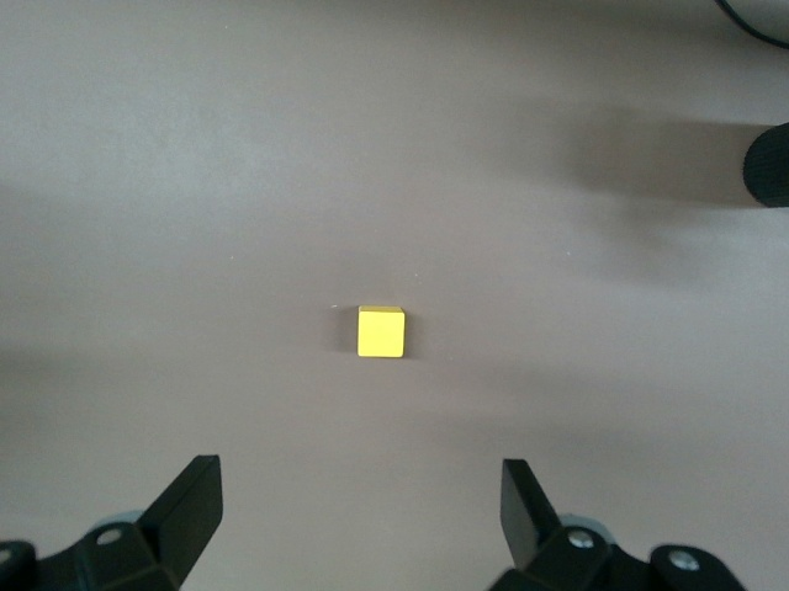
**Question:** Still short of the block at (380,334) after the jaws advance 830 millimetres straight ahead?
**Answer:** no

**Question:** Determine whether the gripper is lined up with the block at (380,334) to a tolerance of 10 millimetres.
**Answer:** no

